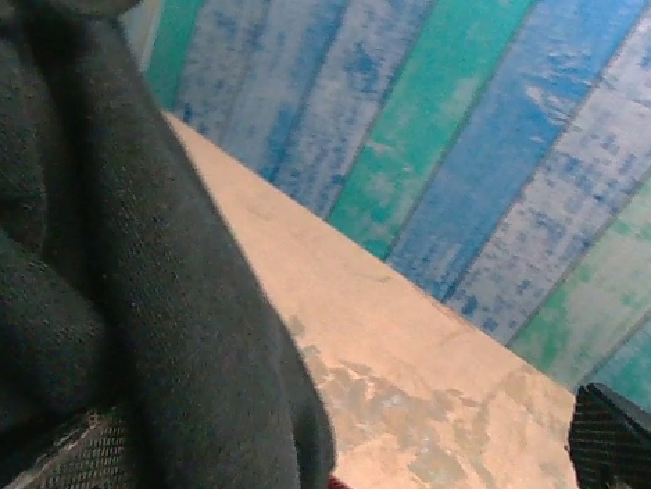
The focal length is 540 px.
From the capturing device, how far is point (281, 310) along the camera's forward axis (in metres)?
0.418

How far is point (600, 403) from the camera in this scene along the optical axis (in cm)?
8.3

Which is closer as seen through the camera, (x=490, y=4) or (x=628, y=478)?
(x=628, y=478)

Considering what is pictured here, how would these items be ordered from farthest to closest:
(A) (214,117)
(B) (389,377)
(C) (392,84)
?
(A) (214,117) > (C) (392,84) > (B) (389,377)

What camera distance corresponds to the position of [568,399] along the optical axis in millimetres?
479

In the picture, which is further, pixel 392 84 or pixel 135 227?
pixel 392 84

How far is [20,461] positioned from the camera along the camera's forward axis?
0.070 meters

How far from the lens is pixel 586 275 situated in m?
0.508

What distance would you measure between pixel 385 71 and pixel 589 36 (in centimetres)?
18.8

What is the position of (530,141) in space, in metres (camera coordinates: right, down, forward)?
(0.190, -0.096, 0.489)

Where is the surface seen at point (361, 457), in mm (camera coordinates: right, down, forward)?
(23, 133, 340)

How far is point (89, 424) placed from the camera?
0.080 meters

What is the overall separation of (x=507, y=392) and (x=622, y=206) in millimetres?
196

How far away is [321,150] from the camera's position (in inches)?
23.45

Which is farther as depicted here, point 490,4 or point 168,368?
point 490,4

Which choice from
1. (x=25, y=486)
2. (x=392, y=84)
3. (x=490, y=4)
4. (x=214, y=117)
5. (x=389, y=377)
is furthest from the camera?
(x=214, y=117)

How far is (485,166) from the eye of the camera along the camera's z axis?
20.34 inches

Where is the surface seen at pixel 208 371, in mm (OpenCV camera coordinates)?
(-16, 17, 76)

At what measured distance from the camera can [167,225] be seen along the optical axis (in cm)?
7.3

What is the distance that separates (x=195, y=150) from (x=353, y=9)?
21.3cm

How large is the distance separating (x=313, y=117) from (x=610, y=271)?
0.338 metres

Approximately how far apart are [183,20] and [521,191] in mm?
424

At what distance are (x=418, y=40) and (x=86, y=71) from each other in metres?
0.484
